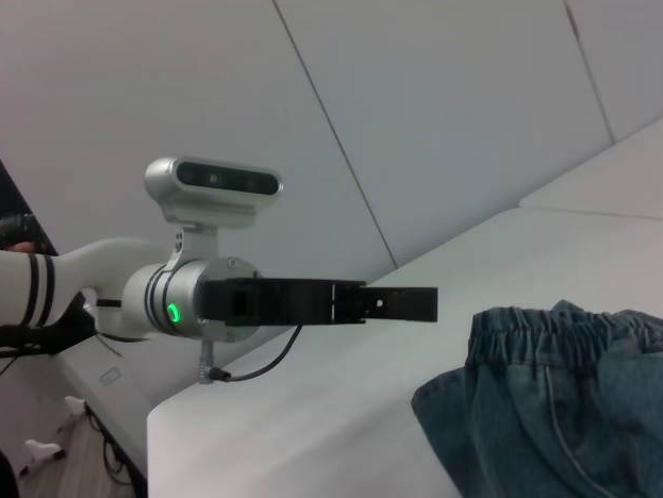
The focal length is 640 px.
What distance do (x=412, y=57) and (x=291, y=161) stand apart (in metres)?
0.22

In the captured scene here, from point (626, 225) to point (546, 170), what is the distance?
29.1 cm

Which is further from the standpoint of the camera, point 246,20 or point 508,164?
point 508,164

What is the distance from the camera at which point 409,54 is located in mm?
902

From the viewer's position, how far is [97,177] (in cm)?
82.6

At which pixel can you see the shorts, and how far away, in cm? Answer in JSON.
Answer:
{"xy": [563, 412], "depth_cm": 39.8}

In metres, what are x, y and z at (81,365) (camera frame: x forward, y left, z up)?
(1.826, 0.701, -0.327)

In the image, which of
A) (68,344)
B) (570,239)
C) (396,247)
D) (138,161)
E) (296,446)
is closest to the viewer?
(296,446)

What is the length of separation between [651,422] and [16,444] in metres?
3.71

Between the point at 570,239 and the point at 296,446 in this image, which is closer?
the point at 296,446

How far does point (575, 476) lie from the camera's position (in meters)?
0.39

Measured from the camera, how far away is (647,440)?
368 millimetres

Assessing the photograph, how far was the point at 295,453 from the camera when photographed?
0.58 metres

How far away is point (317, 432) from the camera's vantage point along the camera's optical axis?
60.2 cm

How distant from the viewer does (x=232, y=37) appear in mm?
837

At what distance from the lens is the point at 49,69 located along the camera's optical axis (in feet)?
2.59

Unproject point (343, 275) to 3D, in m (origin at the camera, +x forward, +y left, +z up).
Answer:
(0.939, -0.017, -0.038)

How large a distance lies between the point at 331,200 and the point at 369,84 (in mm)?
169
